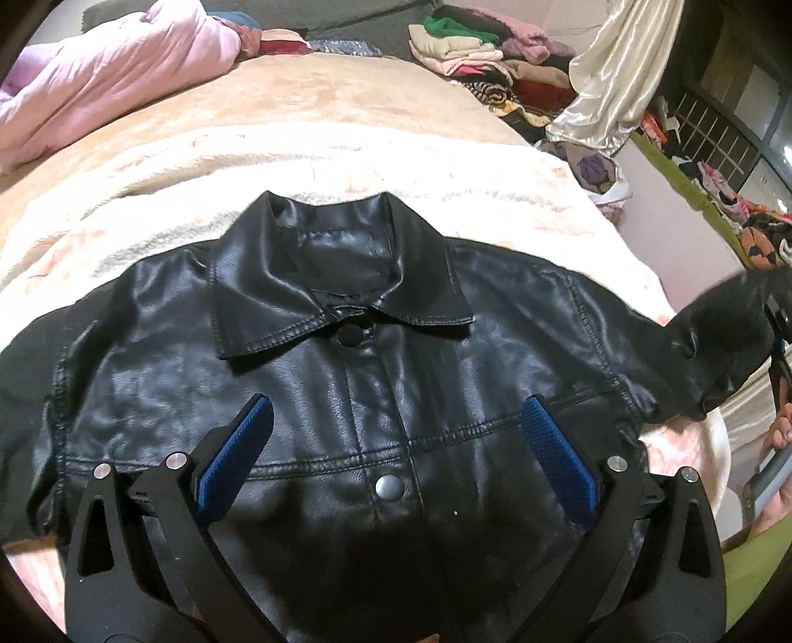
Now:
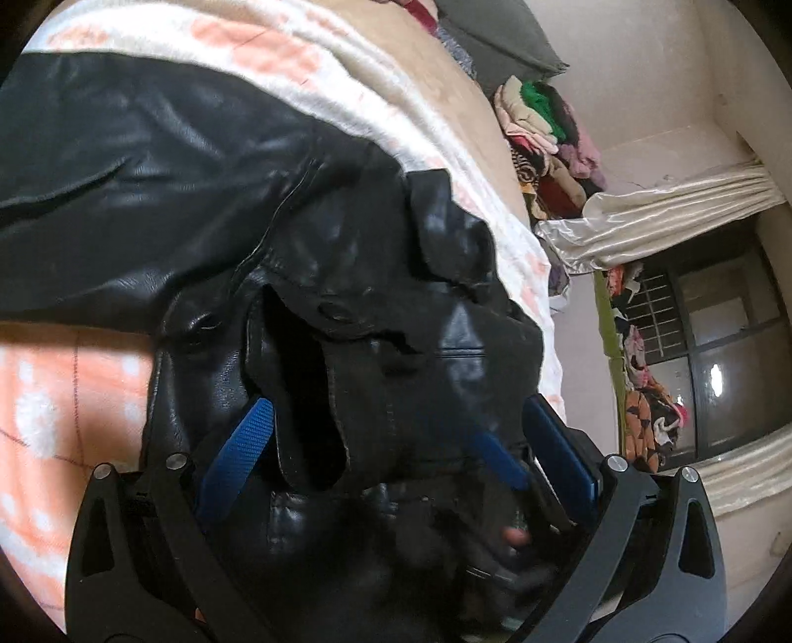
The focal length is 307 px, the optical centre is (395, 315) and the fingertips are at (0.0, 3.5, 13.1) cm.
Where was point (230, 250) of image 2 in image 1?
[40, 470]
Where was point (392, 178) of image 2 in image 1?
[179, 275]
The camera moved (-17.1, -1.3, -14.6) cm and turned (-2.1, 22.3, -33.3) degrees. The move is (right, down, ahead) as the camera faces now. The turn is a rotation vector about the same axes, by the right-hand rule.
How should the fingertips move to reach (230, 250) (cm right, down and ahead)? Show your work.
Match in image 1: (40, 470)
Lens distortion: too large to triangulate
Depth: about 11.9 cm
Right of the camera: about -7.3 cm
Down from the camera: about -2.9 cm
From the fingertips = (right, down, depth) - fingertips = (-7.3, -2.9, 11.9) - (0.0, 3.5, 13.1) = (-7.3, -6.4, -1.2) cm
Would the fingertips close on that exact spot? no
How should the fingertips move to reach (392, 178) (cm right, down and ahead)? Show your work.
Match in image 1: (179, 275)
Lens distortion: too large to triangulate
Depth: about 25.1 cm
Right of the camera: about -0.2 cm
Down from the camera: about -12.1 cm
From the fingertips = (right, down, depth) - fingertips = (-0.2, -12.1, 25.1) - (0.0, 3.5, 13.1) = (-0.2, -15.6, 12.0) cm
Would the fingertips close on that exact spot? no
